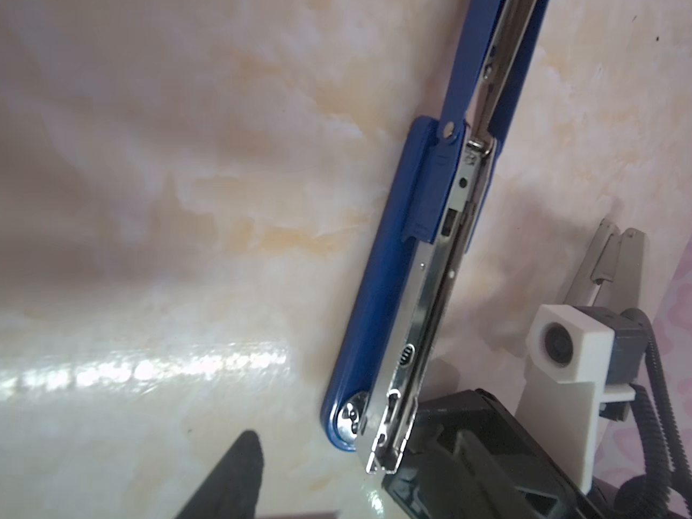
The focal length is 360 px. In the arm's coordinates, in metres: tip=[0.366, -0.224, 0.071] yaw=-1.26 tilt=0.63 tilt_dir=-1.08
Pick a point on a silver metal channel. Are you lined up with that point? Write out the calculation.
Silver metal channel: at (427, 303)
Where the gripper would land if lowered straight down: (254, 334)
Gap right in the image ≈ 0.077 m
Gap up in the image ≈ -0.004 m
Image right, in the arm's axes = (cos(yaw), sin(yaw)) = (cos(-1.26), sin(-1.26)) = (0.306, -0.952)
Image up, in the arm's axes = (-sin(yaw), cos(yaw)) = (0.952, 0.306)
Move = gap right × image right + gap up × image up = 0.077 × (0.306, -0.952) + (-0.004) × (0.952, 0.306) = (0.020, -0.075) m
New position = tip + move = (0.366, -0.224) + (0.020, -0.075) = (0.386, -0.299) m
Distance to move = √(0.020² + (-0.075)²) = 0.078 m
Lined up (within 0.02 m)? 0.078 ≥ 0.02, so no
